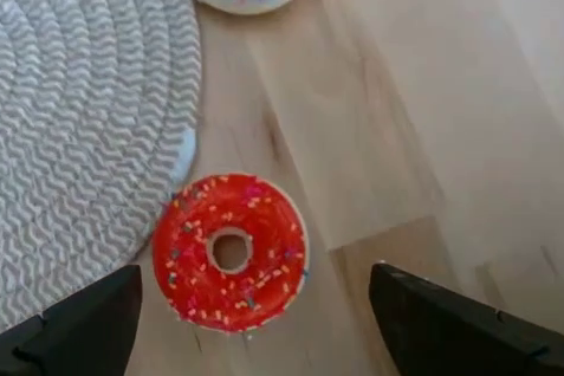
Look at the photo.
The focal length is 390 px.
The range from the camera to the red-iced sprinkled donut at pixel x=231, y=205 is 120 millimeters.
The span of the red-iced sprinkled donut at pixel x=231, y=205 from edge to edge is 48 millimeters.
